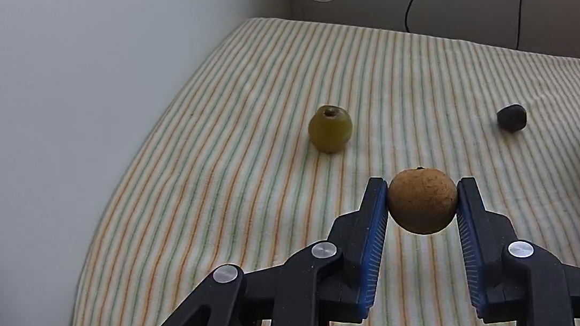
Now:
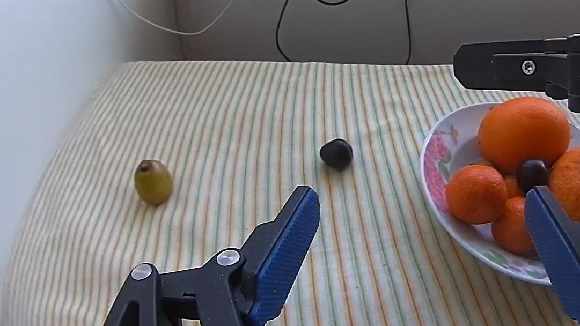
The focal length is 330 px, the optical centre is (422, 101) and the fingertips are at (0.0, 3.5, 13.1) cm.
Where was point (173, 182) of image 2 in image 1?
[351, 130]
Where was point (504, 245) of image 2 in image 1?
out of view
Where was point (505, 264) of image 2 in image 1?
out of view
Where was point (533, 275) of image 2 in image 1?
out of view
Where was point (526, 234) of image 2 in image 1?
out of view
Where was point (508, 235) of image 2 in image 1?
out of view
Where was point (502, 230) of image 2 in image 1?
out of view
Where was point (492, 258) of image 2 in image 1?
out of view
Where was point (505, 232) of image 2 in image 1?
out of view
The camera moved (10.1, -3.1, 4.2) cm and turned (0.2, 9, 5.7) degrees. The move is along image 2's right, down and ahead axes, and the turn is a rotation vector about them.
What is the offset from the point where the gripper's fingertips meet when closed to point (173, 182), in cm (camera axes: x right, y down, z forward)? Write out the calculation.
Same point in image 1: (351, 130)
Lens distortion: too large to triangulate
Estimated depth: about 19.5 cm
Right of the camera: about -19.2 cm
Down from the camera: about 6.2 cm
Offset = (right, down, depth) - fingertips = (-19.2, 6.2, 19.5) - (0.0, 3.5, 13.1) = (-19.2, 2.7, 6.4) cm
Between the fingers? no
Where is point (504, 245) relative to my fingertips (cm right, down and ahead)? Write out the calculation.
Same point in image 1: out of view, so can't triangulate
Estimated depth: about 19.1 cm
Right of the camera: about 5.2 cm
Down from the camera: about 9.2 cm
Offset = (right, down, depth) - fingertips = (5.2, 9.2, 19.1) - (0.0, 3.5, 13.1) = (5.2, 5.7, 6.0) cm
Between the fingers? no
